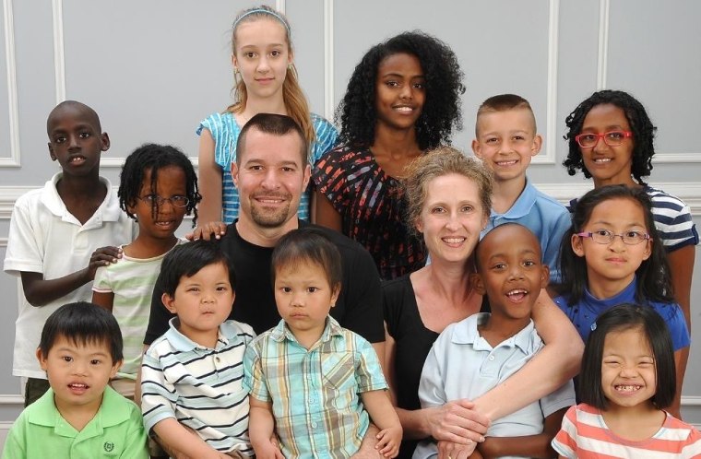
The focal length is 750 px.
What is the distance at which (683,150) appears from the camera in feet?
12.8

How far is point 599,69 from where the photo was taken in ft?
12.5

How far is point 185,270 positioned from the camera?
2.01 m

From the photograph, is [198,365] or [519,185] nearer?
[198,365]

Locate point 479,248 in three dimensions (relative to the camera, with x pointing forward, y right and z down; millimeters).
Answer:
(2156, 369, 54)

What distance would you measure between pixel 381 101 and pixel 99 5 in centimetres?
199

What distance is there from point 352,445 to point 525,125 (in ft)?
4.02

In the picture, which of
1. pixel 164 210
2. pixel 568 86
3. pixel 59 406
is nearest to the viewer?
pixel 59 406

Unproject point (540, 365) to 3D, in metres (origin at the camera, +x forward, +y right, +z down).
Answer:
(2.03, 0.51, 0.37)

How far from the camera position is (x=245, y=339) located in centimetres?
208

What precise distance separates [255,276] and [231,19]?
2084 mm

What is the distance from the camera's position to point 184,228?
3941mm

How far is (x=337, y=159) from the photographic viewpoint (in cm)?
268

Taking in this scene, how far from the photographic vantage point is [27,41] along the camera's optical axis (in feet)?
12.8

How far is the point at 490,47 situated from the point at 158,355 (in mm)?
2559

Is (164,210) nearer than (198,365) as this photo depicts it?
No

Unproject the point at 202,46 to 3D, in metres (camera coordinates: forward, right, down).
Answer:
(3.89, -0.77, -0.95)

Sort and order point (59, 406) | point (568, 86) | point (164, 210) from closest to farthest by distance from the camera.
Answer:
point (59, 406) < point (164, 210) < point (568, 86)

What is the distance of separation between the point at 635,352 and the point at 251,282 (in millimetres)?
1079

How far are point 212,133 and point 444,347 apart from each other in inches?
48.4

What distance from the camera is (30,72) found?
12.9ft

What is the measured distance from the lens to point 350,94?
2.83 meters
